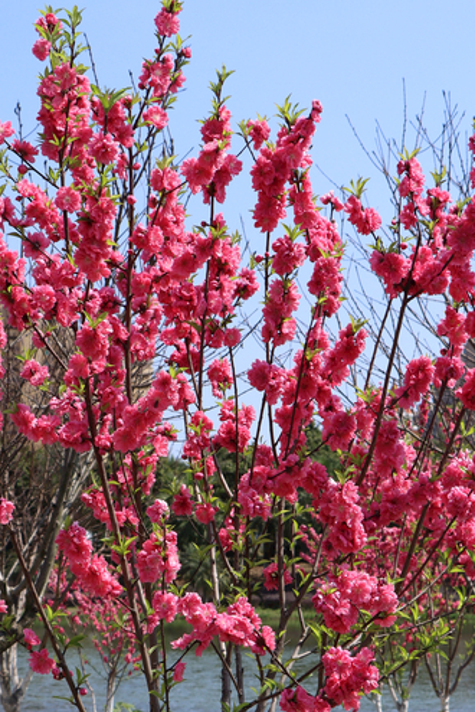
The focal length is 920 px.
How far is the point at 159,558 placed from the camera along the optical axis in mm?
3408

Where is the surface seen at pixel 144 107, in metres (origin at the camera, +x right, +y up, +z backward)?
(-0.39, 1.03, -4.09)

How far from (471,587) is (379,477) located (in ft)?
2.15

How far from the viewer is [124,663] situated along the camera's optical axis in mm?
14522

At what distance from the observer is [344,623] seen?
9.82 ft

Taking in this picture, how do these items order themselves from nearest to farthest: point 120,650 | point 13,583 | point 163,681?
point 163,681, point 13,583, point 120,650

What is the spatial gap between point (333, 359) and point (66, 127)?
53.2 inches

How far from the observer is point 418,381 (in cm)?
367

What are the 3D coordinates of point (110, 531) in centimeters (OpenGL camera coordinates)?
(-50, -69, -358)

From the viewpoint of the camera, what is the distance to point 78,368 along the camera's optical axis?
314 cm

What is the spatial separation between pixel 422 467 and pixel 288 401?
0.74 meters

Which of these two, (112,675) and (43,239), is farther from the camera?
(112,675)

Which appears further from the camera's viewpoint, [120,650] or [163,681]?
[120,650]

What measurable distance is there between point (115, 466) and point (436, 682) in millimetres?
10118

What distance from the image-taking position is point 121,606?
143 inches

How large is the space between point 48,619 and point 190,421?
0.98m

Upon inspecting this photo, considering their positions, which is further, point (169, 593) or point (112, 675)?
point (112, 675)

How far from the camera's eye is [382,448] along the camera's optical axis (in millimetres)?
3540

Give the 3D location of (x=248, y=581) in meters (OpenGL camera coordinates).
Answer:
(0.04, -0.93, -3.74)

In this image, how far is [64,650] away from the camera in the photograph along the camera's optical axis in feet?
10.5

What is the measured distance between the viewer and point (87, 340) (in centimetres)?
309

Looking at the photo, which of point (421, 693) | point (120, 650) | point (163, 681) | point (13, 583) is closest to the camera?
point (163, 681)

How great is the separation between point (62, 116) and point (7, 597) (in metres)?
4.31
